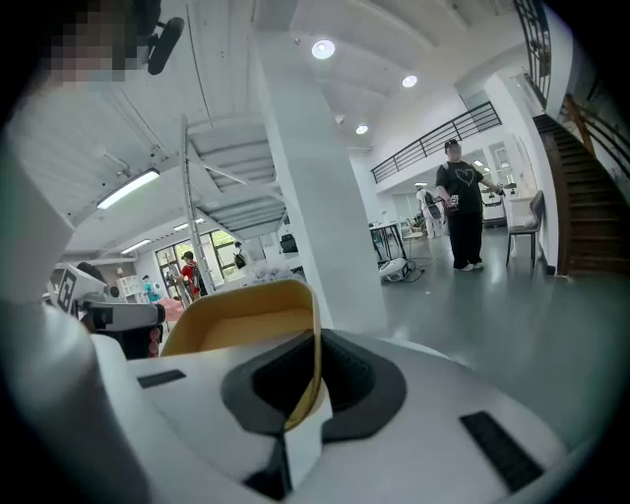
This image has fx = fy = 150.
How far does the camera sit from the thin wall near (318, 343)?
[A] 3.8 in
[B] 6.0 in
A
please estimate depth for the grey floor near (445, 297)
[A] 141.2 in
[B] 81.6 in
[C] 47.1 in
C
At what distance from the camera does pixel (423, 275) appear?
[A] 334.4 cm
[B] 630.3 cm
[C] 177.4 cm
C
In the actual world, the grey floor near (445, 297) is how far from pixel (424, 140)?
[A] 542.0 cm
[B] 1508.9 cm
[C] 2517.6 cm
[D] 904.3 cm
A
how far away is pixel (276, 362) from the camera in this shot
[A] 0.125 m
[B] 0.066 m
B
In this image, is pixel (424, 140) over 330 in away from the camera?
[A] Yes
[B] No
B
